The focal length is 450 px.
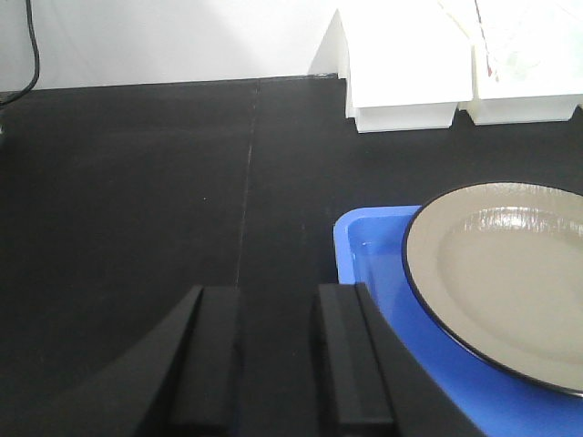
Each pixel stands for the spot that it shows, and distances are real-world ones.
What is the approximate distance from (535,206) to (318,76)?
448mm

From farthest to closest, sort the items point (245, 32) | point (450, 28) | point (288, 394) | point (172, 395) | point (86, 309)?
1. point (245, 32)
2. point (450, 28)
3. point (86, 309)
4. point (288, 394)
5. point (172, 395)

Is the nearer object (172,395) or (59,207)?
(172,395)

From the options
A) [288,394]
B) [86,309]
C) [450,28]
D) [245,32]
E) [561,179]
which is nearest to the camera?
[288,394]

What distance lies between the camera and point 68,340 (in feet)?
1.30

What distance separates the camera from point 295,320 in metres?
0.40

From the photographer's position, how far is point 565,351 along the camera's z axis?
346 mm

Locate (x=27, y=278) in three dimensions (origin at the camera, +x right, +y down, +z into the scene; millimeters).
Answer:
(-255, 78, 456)

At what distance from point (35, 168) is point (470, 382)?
57.5cm

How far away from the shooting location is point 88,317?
0.41 meters

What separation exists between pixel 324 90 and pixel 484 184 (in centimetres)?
35.9

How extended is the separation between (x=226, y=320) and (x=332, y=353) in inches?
0.98

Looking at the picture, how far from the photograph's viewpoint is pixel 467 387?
345mm

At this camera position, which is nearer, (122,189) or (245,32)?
(122,189)

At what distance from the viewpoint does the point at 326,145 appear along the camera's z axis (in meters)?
0.61

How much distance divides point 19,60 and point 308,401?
2.430ft

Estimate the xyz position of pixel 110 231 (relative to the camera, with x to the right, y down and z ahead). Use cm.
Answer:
(-19.0, 3.5, 50.4)

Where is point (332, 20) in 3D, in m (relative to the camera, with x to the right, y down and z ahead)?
(0.085, -0.293, 0.732)

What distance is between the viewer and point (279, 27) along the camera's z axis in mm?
738

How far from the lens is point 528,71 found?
659 millimetres

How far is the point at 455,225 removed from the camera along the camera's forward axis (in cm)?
42.4

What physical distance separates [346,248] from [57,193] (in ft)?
1.22

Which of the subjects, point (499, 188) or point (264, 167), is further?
point (264, 167)
